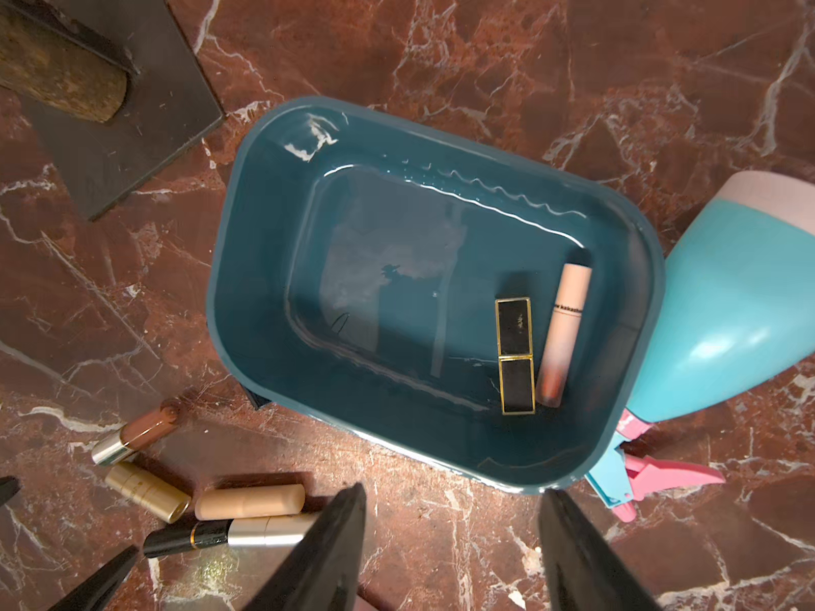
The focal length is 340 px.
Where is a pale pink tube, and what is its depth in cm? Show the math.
Pixel: (574, 283)
Edges: (545, 405), (578, 265)
Span in pixels = sqrt((578 - 545)**2 + (405 - 265)**2) = 144 px
Actual span ~ 9.0 cm
Depth = focal length * actual span / span in pixels = 340 * 9.0 / 144 = 21.2 cm
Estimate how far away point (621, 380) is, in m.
0.19
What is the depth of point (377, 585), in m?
0.29
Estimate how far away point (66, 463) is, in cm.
30.9
